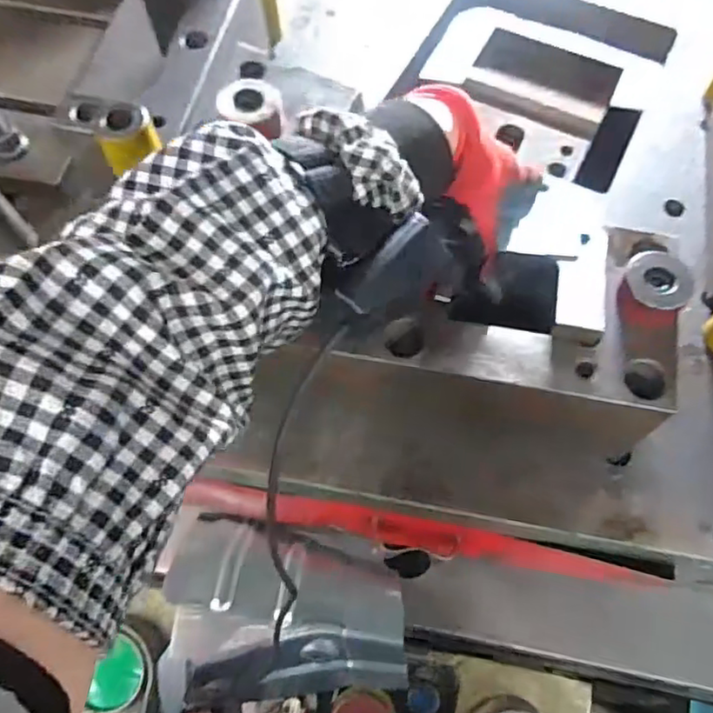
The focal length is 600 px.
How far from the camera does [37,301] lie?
0.705 feet

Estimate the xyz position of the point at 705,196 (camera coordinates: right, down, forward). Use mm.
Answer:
(337, -152, 573)

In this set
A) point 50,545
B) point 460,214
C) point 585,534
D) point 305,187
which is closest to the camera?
point 50,545

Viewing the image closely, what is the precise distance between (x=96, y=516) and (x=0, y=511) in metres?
0.026

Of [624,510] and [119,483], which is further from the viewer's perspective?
[624,510]

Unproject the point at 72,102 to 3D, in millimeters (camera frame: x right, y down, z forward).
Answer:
(-233, -207, 537)

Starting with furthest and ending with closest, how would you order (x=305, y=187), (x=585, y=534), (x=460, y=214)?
(x=585, y=534)
(x=460, y=214)
(x=305, y=187)

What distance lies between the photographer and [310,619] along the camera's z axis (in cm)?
47.4

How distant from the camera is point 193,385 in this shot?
9.34 inches

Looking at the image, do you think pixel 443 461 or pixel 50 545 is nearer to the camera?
pixel 50 545

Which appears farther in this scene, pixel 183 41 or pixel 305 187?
pixel 183 41

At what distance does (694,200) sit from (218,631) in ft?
1.903

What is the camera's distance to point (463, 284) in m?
0.408

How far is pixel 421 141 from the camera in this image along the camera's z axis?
331 mm

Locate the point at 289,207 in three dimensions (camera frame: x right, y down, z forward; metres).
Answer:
(-0.029, -0.065, 0.279)

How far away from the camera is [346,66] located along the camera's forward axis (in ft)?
2.196

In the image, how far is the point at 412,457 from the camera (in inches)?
19.27

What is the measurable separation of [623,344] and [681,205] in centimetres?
24.9

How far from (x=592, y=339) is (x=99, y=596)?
1.063 ft

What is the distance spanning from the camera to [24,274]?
0.700ft

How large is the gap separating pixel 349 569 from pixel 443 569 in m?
0.096

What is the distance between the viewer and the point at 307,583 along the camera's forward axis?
495 mm
